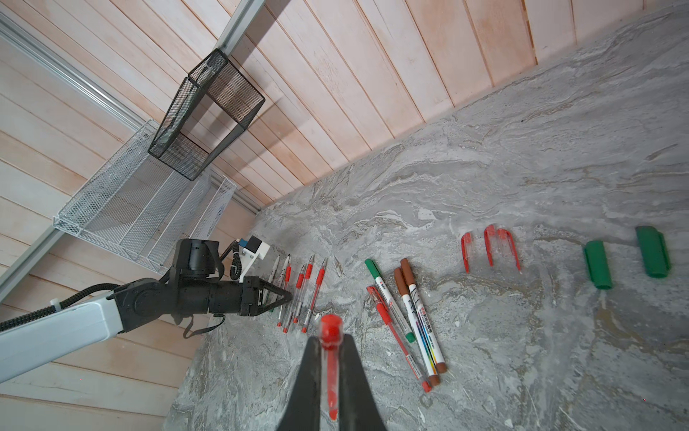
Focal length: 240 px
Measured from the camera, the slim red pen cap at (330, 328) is 3 in away.
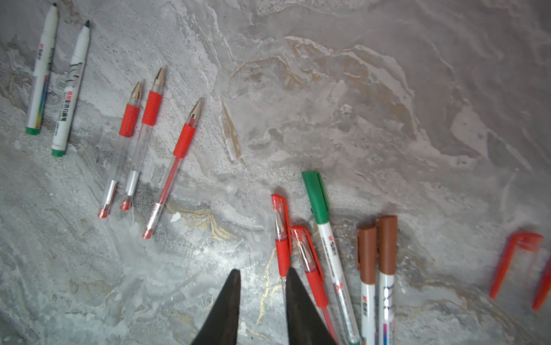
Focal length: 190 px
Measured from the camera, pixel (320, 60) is 6 in away.
